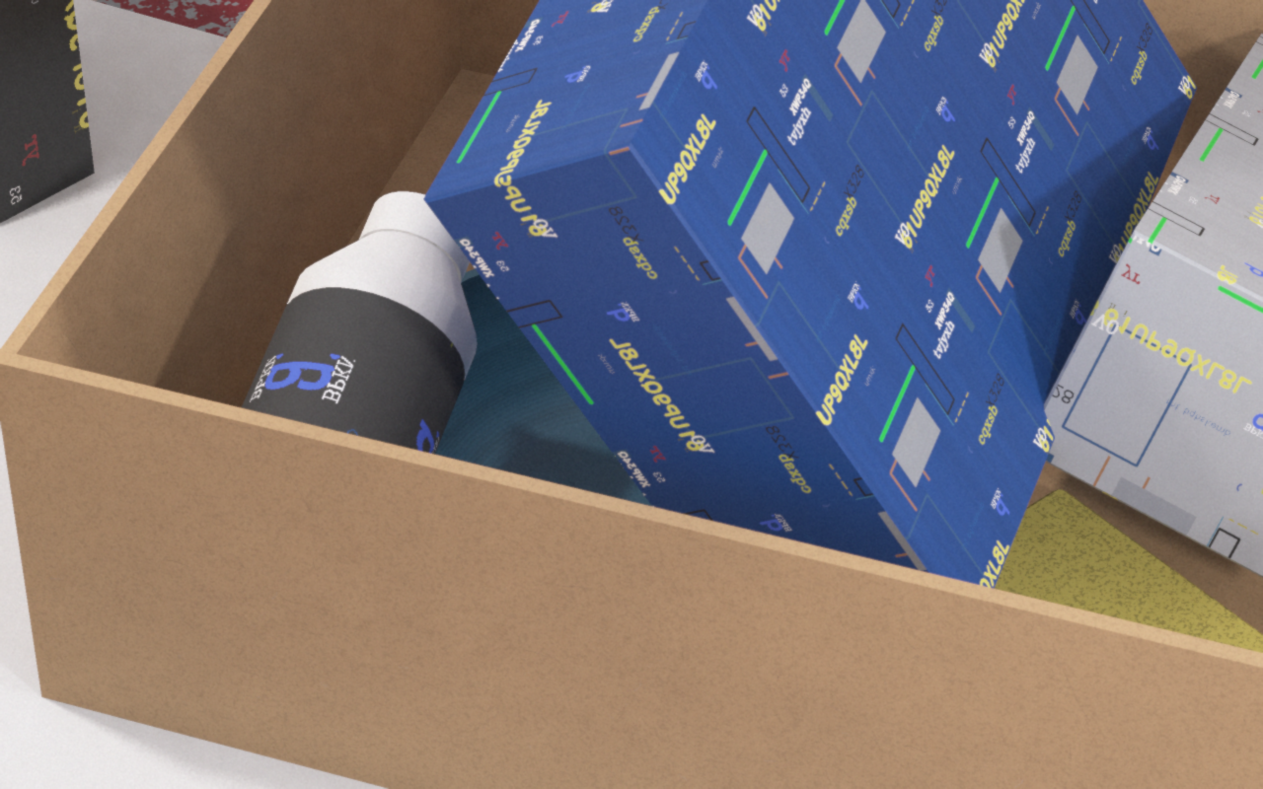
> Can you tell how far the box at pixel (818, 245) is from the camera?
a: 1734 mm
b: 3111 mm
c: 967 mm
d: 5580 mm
c
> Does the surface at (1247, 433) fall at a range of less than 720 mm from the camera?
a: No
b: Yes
a
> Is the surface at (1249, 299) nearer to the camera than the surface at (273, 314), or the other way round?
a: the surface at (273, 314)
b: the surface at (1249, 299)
b
